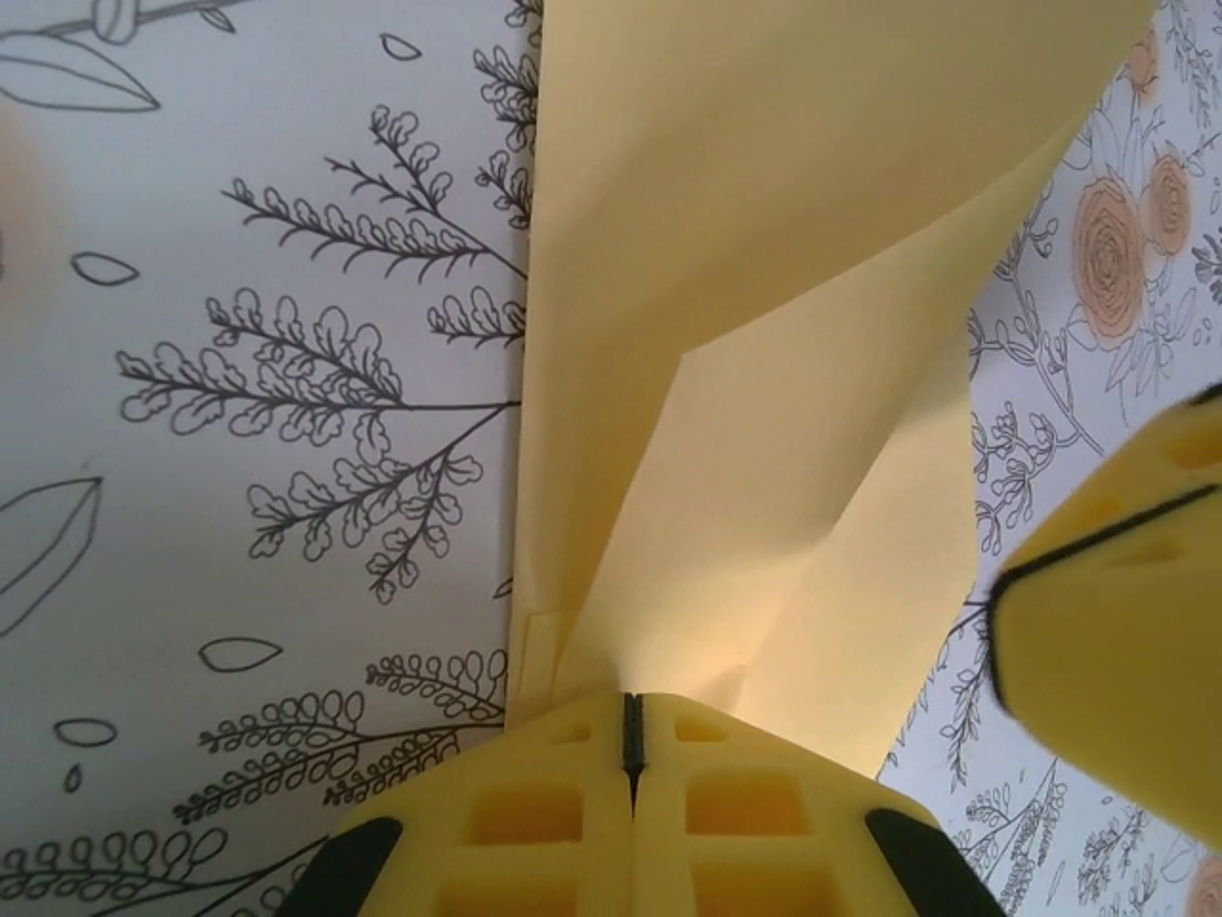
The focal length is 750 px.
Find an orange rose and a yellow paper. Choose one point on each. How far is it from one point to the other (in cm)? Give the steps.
Orange rose: at (1110, 277), depth: about 17.8 cm
Yellow paper: at (783, 186), depth: about 10.9 cm
Offset across the image: about 9.5 cm
Depth offset = 17.8 - 10.9 = 6.9 cm
Total distance = sqrt(offset across the image^2 + depth offset^2) = sqrt(9.5^2 + 6.9^2) = 11.7 cm
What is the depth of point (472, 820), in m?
0.069
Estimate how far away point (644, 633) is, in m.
0.098
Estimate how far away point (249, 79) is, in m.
0.071
